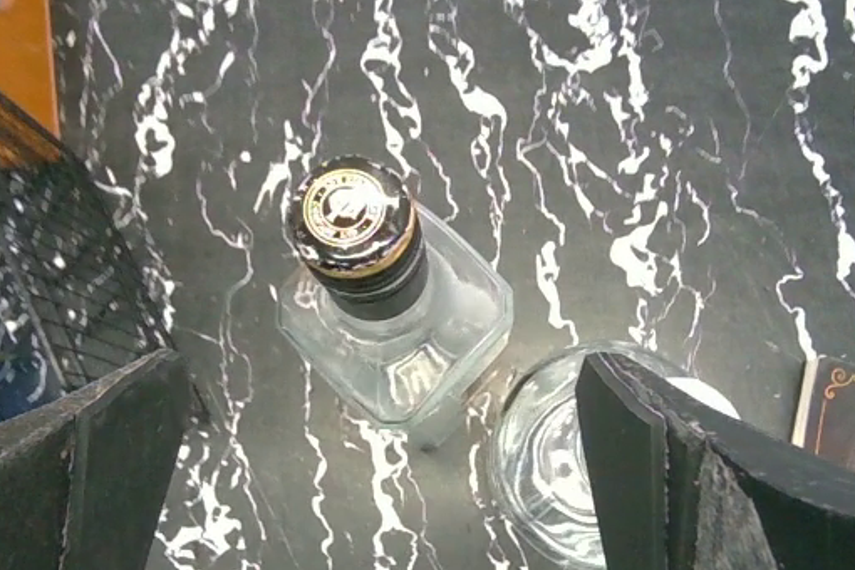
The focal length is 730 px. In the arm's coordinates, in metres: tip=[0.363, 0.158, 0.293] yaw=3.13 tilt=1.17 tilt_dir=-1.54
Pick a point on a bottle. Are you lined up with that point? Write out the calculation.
Bottle: pixel (393, 300)
Going straight down, the gripper lands at: (427, 424)
Gap right in the picture ≈ -0.002 m
Gap up in the picture ≈ 0.023 m
Picture right, in the arm's axes = (cos(yaw), sin(yaw)) = (cos(3.13), sin(3.13)) = (-1.000, 0.012)
Picture up, in the arm's axes = (-sin(yaw), cos(yaw)) = (-0.012, -1.000)
Move = gap right × picture right + gap up × picture up = -0.002 × (-1.000, 0.012) + 0.023 × (-0.012, -1.000) = (0.002, -0.023) m
Goal = tip + move = (0.363, 0.158) + (0.002, -0.023) = (0.365, 0.135) m
Distance to move = √(0.002² + (-0.023)²) = 0.023 m
Lined up (within 0.02 m)? 0.023 ≥ 0.02, so no
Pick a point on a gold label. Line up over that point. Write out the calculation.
Gold label: pixel (344, 200)
Going straight down, the gripper lands at: (427, 424)
Gap right in the picture ≈ -0.008 m
Gap up in the picture ≈ 0.037 m
Picture right, in the arm's axes = (cos(yaw), sin(yaw)) = (cos(3.13), sin(3.13)) = (-1.000, 0.012)
Picture up, in the arm's axes = (-sin(yaw), cos(yaw)) = (-0.012, -1.000)
Move = gap right × picture right + gap up × picture up = -0.008 × (-1.000, 0.012) + 0.037 × (-0.012, -1.000) = (0.008, -0.037) m
Goal = tip + move = (0.363, 0.158) + (0.008, -0.037) = (0.371, 0.121) m
Distance to move = √(0.008² + (-0.037)²) = 0.038 m
Lined up to begin with (within 0.02 m)? 0.038 ≥ 0.02, so no
